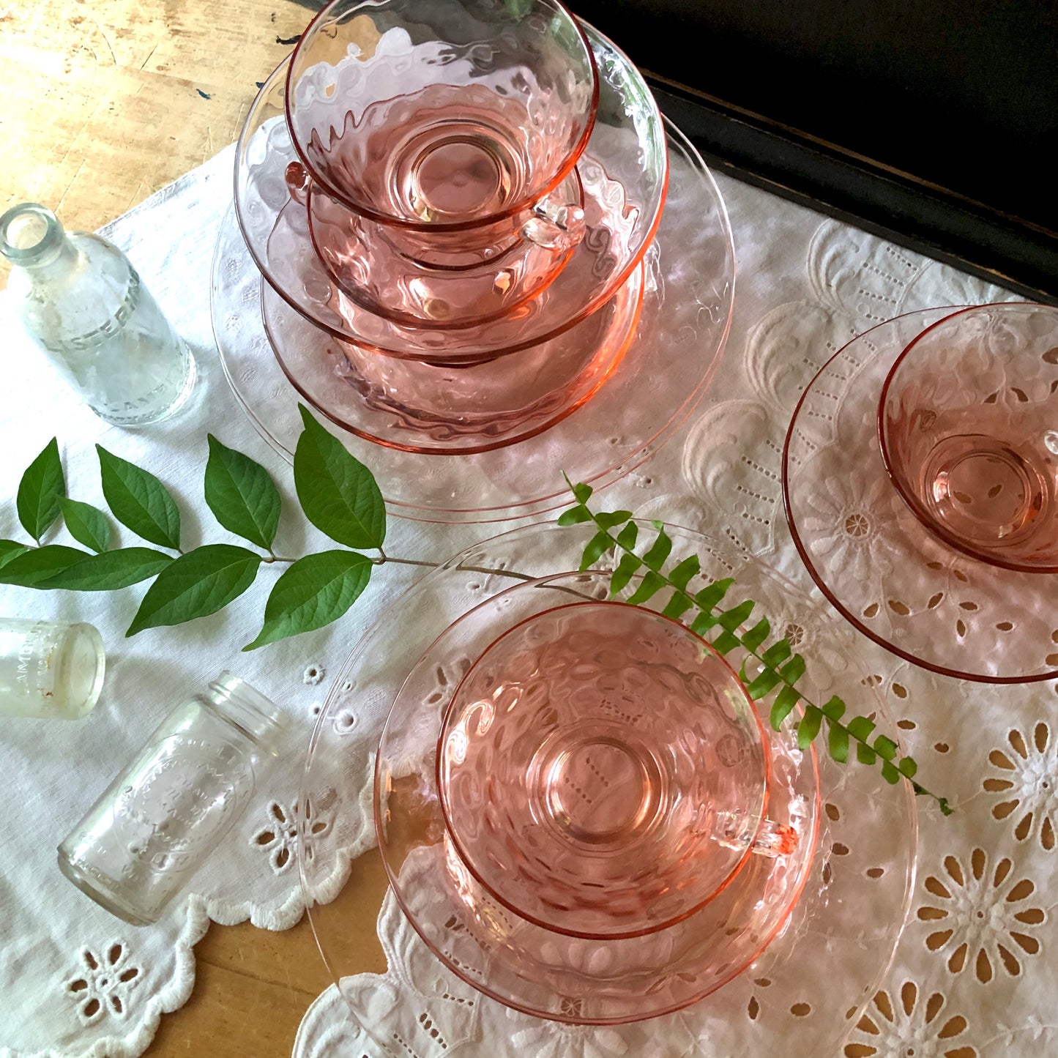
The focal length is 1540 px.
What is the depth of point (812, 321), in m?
0.539
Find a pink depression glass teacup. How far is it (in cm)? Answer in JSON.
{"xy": [605, 770], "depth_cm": 49.3}
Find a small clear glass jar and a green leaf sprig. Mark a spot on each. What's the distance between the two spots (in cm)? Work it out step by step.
Small clear glass jar: at (173, 801), depth ≈ 50.0 cm
Green leaf sprig: at (734, 637), depth ≈ 46.9 cm
Difference across the image ≈ 18.7 cm
Depth difference = 50.0 - 46.9 = 3.1 cm
Distance = √(difference across the image² + depth difference²) = √(18.7² + 3.1²) = 19.0 cm
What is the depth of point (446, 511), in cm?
50.3
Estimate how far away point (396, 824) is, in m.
0.473
